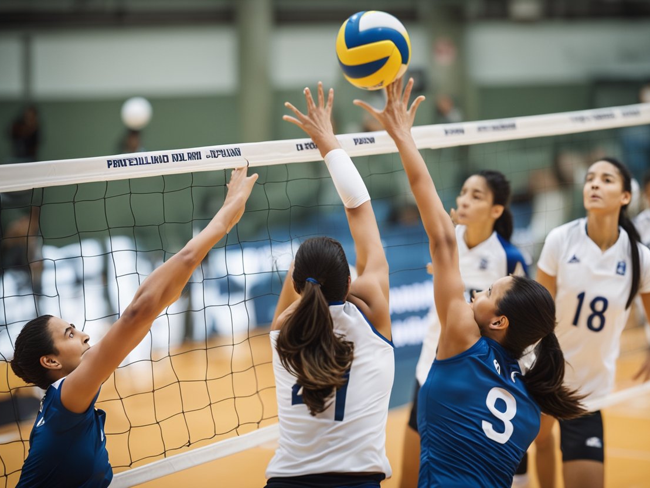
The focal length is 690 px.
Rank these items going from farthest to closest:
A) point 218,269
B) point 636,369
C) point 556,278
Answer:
point 218,269 → point 636,369 → point 556,278

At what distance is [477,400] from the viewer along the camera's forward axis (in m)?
2.45

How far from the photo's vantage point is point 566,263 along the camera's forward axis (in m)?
3.81

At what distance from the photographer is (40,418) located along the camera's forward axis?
8.26 ft

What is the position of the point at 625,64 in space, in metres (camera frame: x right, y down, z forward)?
(6.38, -3.80, 14.71)

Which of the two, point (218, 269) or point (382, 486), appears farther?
point (218, 269)

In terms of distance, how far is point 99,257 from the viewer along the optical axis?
967 cm

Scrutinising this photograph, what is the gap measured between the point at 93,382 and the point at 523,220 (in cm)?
835

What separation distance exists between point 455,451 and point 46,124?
435 inches

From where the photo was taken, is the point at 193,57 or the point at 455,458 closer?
the point at 455,458

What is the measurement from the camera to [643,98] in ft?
29.4

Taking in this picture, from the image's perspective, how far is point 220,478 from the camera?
5067 millimetres

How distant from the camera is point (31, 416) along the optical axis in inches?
258

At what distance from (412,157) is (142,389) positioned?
5.69 metres

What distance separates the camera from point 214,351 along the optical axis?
30.1 ft

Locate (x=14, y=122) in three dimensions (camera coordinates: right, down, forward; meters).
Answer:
(-4.52, -1.76, 10.13)

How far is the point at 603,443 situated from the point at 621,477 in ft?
5.95

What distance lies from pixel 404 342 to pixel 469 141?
4.39m

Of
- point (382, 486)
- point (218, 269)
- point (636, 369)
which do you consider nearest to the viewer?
point (382, 486)

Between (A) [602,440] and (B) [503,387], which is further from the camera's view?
(A) [602,440]

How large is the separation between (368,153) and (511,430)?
1.76 meters

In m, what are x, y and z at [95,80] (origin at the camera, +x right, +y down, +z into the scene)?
(-3.99, -2.83, 12.07)

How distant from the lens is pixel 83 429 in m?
2.50
